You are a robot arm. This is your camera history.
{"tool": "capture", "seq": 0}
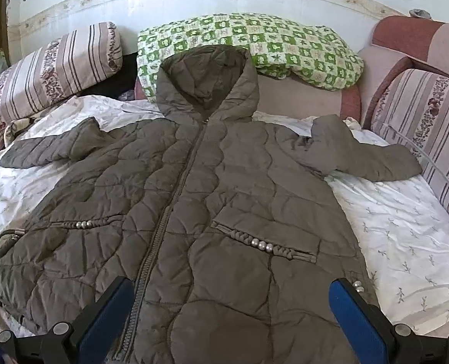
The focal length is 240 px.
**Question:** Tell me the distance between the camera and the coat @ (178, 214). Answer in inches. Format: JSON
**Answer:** {"estimate_in": 13.2}

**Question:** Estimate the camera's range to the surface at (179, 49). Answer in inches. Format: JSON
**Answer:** {"estimate_in": 25.6}

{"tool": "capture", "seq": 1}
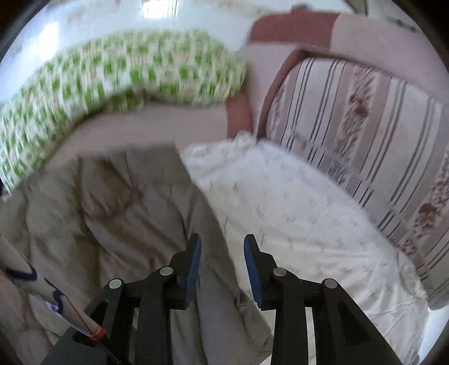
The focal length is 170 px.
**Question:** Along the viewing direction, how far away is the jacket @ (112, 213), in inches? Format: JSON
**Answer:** {"estimate_in": 5.4}

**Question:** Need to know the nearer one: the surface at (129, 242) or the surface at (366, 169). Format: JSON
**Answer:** {"estimate": "surface at (129, 242)"}

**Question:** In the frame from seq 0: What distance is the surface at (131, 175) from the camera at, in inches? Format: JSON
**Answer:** {"estimate_in": 16.0}

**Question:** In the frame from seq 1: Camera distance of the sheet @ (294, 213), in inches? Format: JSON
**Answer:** {"estimate_in": 11.3}

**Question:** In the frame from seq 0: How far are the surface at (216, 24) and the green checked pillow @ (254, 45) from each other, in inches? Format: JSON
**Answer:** {"estimate_in": 6.0}

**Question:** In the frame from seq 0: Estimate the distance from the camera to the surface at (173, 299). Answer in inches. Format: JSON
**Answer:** {"estimate_in": 9.0}

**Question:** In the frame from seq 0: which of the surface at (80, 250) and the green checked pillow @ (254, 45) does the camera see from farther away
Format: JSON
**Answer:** {"estimate": "green checked pillow @ (254, 45)"}

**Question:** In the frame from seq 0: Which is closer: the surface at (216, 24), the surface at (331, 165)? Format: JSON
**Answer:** {"estimate": "surface at (331, 165)"}

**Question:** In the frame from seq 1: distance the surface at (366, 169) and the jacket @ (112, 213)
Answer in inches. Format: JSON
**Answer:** {"estimate_in": 17.2}

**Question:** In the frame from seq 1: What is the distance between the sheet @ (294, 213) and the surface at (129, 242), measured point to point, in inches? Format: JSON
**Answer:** {"estimate_in": 10.3}

